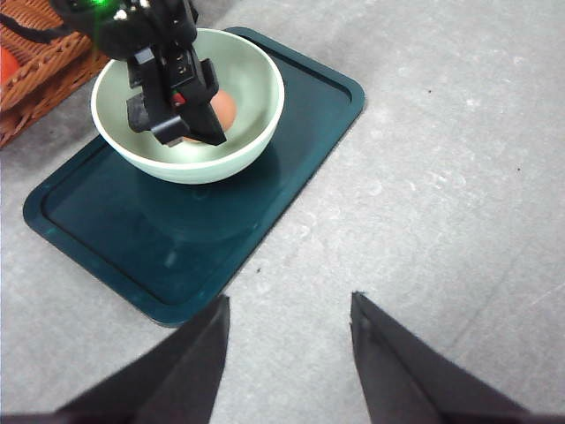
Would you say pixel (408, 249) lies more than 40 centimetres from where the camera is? no
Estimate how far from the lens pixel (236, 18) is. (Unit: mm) ~418 millimetres
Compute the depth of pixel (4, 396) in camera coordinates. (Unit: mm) ~243 millimetres
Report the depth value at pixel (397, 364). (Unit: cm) ~8.4 centimetres
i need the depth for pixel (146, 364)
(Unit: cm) ~8.3 centimetres
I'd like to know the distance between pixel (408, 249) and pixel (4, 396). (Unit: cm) ~28.4 centimetres
